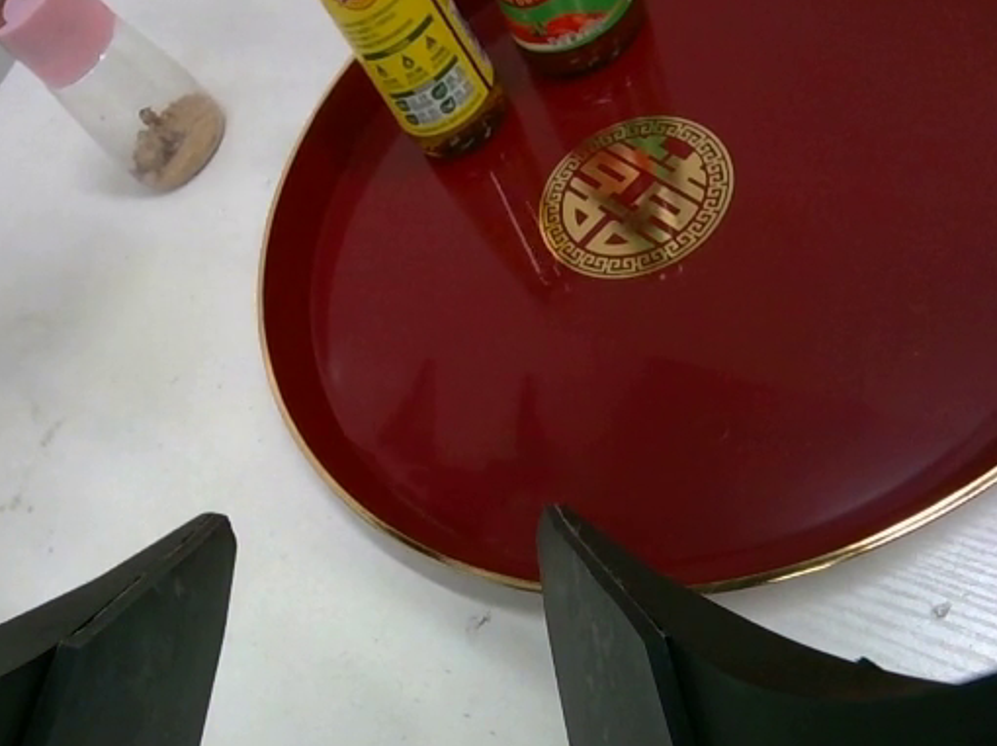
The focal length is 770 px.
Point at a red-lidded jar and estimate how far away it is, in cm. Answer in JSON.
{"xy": [573, 8], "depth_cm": 28.3}
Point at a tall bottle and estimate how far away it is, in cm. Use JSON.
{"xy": [388, 0], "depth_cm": 26.2}
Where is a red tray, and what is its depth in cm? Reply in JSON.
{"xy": [794, 381], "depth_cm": 23.2}
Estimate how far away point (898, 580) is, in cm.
20.4
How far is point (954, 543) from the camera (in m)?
0.201
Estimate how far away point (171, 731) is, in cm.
11.2
